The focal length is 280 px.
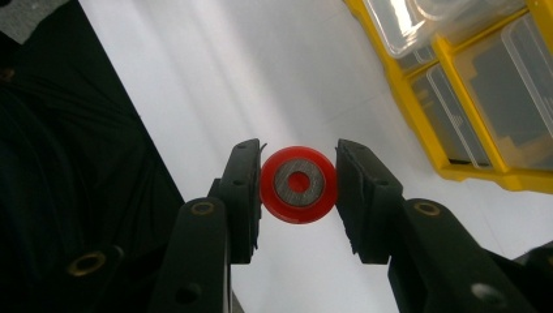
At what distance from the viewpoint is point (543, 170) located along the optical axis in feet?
0.73

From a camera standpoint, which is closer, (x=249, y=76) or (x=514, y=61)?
(x=514, y=61)

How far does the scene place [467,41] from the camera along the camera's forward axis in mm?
228

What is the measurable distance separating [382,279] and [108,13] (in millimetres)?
514

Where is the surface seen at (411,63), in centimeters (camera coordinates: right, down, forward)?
(15.2, -10.4, 31.6)

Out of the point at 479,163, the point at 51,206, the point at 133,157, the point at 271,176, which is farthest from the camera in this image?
the point at 133,157

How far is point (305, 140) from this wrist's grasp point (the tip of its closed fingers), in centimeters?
27.0

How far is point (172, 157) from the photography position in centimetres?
38.1

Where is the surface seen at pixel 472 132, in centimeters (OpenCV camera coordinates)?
(19.0, -2.3, 27.2)

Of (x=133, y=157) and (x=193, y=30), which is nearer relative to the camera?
(x=193, y=30)

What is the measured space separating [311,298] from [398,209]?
36.3cm

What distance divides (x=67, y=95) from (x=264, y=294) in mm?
407

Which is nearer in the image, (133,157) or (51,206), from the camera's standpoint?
(51,206)

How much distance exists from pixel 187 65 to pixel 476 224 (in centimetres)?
44.5

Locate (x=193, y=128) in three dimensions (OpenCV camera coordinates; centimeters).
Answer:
(-11.0, -3.7, 37.9)

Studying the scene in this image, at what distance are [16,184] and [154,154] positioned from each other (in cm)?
17.0

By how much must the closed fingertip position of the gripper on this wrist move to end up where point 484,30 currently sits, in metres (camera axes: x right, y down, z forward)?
(0.146, -0.100, 0.096)

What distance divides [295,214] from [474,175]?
285mm

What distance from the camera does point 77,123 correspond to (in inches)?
16.86

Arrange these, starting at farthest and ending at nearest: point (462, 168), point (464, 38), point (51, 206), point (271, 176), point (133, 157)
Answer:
point (133, 157) > point (51, 206) > point (462, 168) > point (464, 38) > point (271, 176)

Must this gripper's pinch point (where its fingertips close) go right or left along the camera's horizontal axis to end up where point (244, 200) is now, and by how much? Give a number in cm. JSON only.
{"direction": "left", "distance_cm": 1.7}

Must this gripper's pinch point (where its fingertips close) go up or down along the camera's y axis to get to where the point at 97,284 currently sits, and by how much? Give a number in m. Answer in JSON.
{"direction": "down", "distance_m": 0.017}

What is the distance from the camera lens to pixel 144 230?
446mm

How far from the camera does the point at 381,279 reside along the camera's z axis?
0.39 m

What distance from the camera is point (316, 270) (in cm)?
38.6

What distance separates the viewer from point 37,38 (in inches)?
17.15

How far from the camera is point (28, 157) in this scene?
37.0 cm
